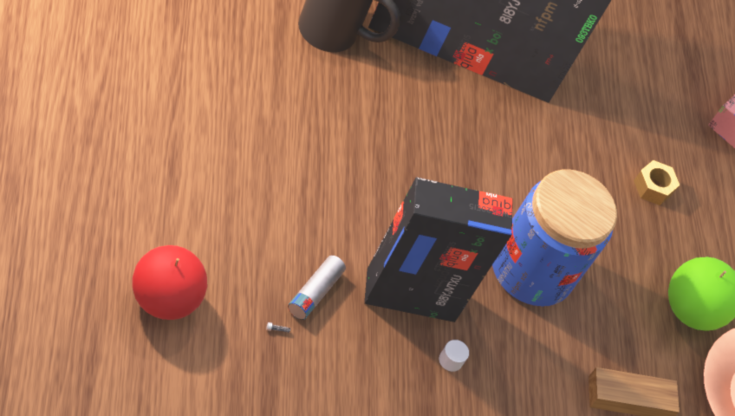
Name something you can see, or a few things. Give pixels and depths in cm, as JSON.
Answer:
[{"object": "cap", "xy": [453, 355], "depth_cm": 155.4}, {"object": "jar", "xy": [556, 237], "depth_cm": 154.1}]

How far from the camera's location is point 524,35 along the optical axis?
171.3cm

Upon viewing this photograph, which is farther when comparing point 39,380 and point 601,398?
point 601,398

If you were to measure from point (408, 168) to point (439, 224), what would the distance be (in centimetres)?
23.2

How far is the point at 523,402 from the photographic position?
157.1 cm

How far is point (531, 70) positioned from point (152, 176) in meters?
0.43

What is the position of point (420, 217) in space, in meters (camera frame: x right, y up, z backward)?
(0.047, -0.009, -1.454)

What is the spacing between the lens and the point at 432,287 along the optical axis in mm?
1548

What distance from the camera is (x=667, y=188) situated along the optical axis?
5.699 feet

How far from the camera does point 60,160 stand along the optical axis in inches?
62.05

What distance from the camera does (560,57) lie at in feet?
5.66

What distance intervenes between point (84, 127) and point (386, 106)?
12.52 inches

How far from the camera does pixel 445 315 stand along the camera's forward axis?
5.208 feet

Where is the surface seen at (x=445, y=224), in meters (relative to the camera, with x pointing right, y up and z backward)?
(0.069, -0.015, -1.461)

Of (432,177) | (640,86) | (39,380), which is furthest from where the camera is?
(640,86)

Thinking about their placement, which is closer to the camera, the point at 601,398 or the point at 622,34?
the point at 601,398

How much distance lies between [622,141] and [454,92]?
19.2cm

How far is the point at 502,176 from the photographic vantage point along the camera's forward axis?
1.71 metres
